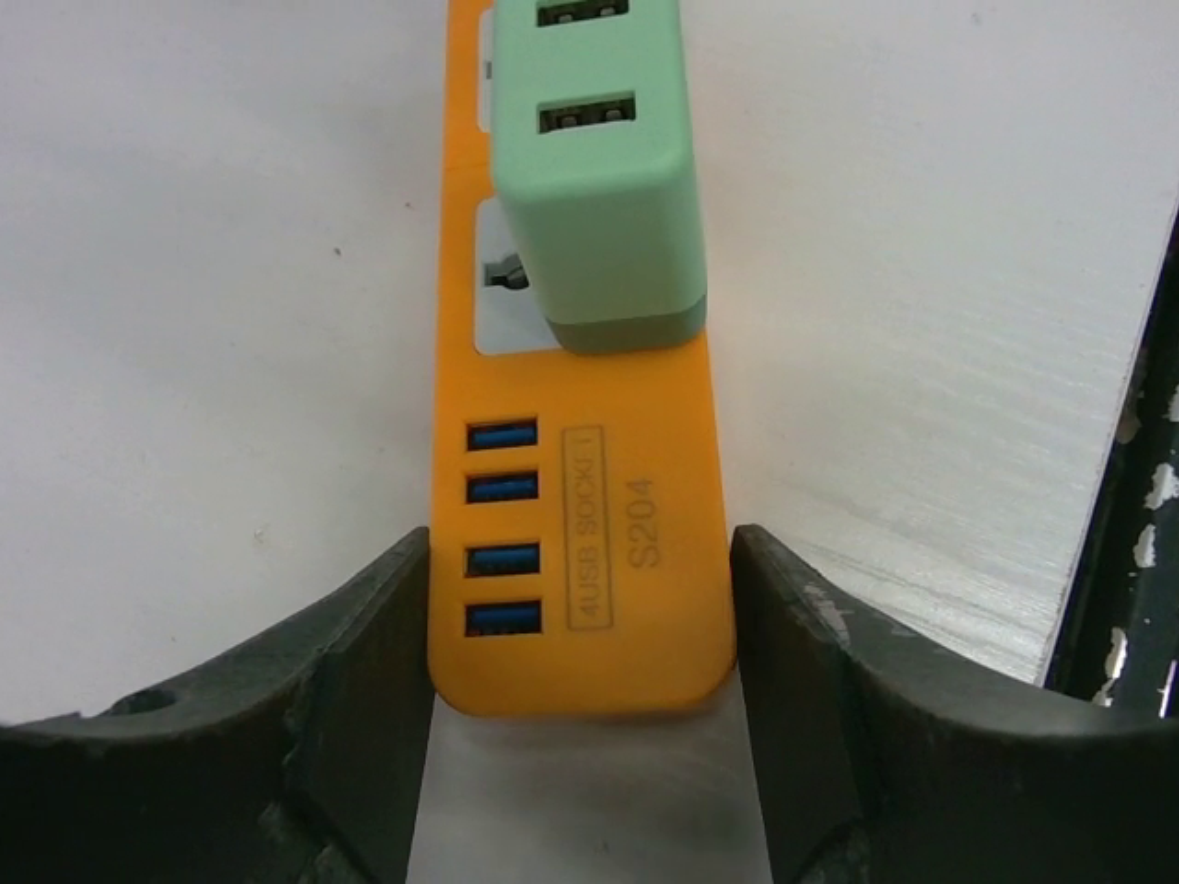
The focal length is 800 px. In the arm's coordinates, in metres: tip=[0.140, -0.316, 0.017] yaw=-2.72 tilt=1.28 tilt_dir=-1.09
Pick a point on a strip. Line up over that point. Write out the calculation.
Strip: at (671, 617)
Where the gripper would land: (591, 544)
Error right in the image ≈ 0.016 m
Error up in the image ≈ -0.018 m
Image right, in the arm's axes = (cos(yaw), sin(yaw)) = (cos(-2.72), sin(-2.72)) = (-0.912, -0.409)
Image up, in the arm's axes = (-sin(yaw), cos(yaw)) = (0.409, -0.912)
Move = error right * image right + error up * image up = 0.016 * (-0.912, -0.409) + (-0.018) * (0.409, -0.912) = (-0.022, 0.010) m
Goal = tip + move = (0.140, -0.316) + (-0.022, 0.010) = (0.118, -0.306) m
Length of the move = sqrt((-0.022)^2 + 0.010^2) = 0.024 m
Lined up before moving (within 0.02 m)? 0.024 >= 0.02, so no
